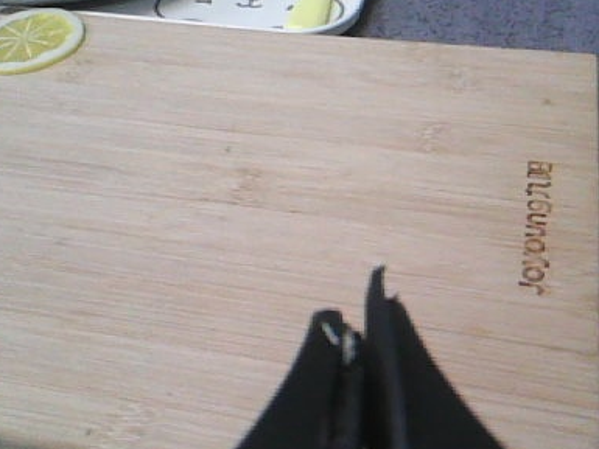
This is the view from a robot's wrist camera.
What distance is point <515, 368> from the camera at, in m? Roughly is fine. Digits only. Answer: 0.25
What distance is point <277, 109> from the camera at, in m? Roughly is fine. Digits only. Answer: 0.36
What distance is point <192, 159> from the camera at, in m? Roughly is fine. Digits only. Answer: 0.34
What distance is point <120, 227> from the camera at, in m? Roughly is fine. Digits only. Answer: 0.31
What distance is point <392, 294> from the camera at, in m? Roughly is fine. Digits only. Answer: 0.27
